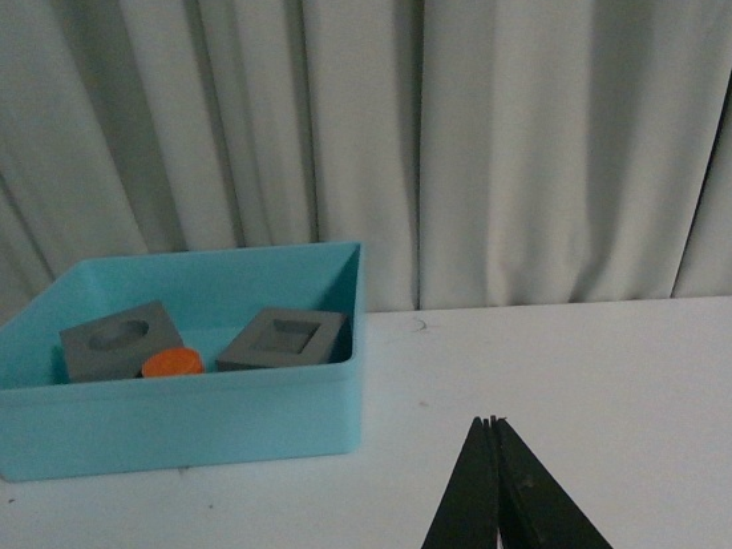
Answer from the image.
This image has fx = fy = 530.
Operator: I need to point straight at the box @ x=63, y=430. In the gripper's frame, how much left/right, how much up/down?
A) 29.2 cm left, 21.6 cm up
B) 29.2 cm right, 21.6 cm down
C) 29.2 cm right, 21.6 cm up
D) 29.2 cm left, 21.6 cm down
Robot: D
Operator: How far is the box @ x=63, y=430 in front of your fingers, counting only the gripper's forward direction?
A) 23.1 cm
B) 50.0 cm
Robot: A
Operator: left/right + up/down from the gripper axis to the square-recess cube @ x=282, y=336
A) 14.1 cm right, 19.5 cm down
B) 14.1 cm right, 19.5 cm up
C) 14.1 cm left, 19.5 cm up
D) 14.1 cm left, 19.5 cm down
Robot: D
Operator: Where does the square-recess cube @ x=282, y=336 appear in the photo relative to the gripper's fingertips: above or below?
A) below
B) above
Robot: B
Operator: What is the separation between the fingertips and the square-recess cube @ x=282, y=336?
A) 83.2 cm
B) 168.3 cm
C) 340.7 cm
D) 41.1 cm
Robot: D
